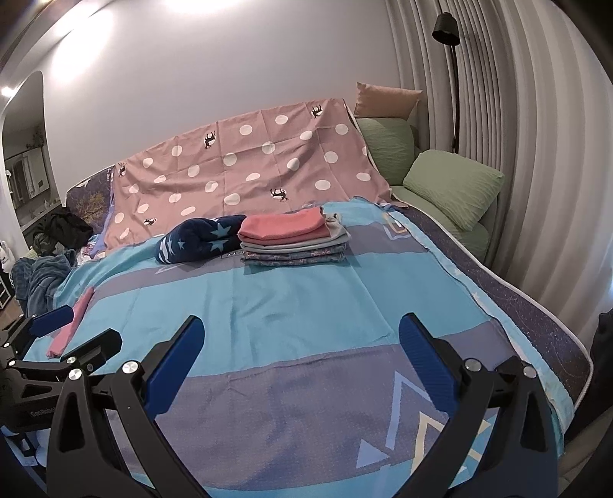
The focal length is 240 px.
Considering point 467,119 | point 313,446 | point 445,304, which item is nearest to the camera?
point 313,446

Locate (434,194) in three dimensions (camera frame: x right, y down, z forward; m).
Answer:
(0.588, -0.243, 0.920)

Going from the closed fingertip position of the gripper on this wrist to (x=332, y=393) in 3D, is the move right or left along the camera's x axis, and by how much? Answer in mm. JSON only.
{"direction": "right", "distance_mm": 33}

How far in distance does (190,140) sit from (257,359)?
1.238 meters

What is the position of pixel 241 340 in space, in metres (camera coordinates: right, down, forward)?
(-0.092, 0.137, 0.324)

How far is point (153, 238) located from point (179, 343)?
886 mm

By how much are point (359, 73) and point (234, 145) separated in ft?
3.016

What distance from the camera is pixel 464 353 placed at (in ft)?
0.956

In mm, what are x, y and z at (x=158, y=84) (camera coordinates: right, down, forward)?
(-889, -1008, 972)

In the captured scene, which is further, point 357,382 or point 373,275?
point 373,275

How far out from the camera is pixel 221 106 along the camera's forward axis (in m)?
1.119

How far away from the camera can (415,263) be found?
511 millimetres

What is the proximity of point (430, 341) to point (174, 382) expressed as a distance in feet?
0.342

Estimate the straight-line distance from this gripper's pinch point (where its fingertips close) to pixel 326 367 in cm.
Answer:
18.7

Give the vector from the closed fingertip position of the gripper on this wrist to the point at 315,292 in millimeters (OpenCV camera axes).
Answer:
(21, 41, 279)

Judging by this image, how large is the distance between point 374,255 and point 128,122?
1589mm

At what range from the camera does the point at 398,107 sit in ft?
3.726

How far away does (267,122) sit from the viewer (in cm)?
113.4

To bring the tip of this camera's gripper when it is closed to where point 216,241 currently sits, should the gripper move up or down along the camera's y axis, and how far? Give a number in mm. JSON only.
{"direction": "up", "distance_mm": 53}

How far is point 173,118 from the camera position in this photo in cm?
108.3

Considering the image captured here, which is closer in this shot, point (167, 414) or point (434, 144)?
point (167, 414)

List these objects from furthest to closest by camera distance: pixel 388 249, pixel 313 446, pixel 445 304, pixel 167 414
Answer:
pixel 388 249 → pixel 445 304 → pixel 167 414 → pixel 313 446

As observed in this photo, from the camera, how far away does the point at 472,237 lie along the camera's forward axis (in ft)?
2.571

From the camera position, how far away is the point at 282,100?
3.832 feet

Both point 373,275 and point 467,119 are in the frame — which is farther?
point 467,119

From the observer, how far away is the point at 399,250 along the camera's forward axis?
1.823 ft

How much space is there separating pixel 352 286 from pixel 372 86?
46.82 inches
